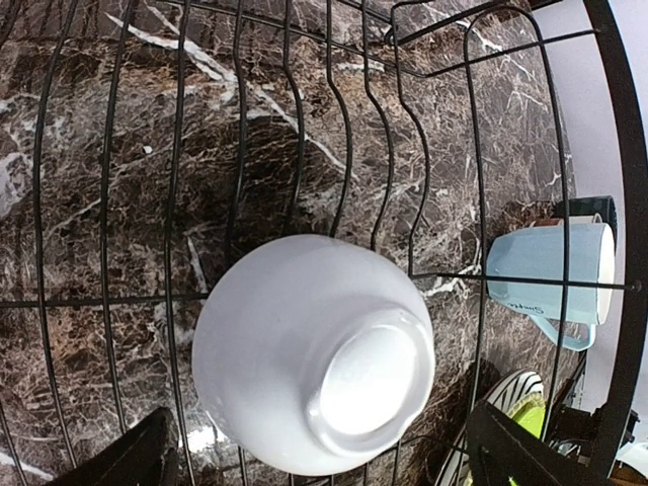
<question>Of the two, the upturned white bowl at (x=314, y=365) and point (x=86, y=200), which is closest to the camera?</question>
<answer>The upturned white bowl at (x=314, y=365).</answer>
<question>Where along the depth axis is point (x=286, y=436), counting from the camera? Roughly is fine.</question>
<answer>101 mm.</answer>
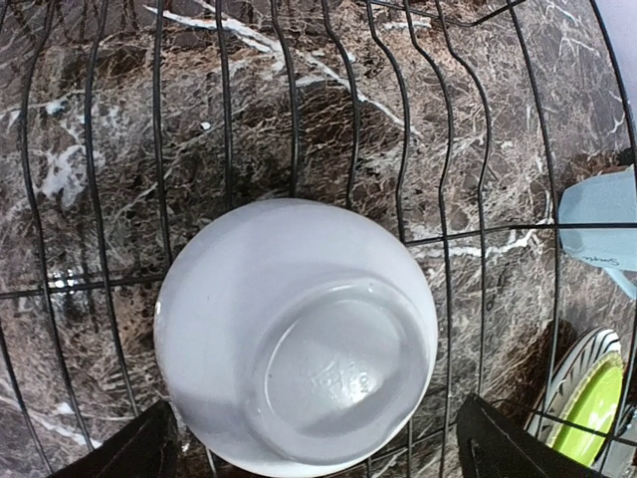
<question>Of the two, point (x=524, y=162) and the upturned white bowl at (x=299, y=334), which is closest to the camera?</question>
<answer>The upturned white bowl at (x=299, y=334).</answer>
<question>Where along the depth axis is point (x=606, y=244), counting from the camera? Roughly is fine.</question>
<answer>191 mm.</answer>
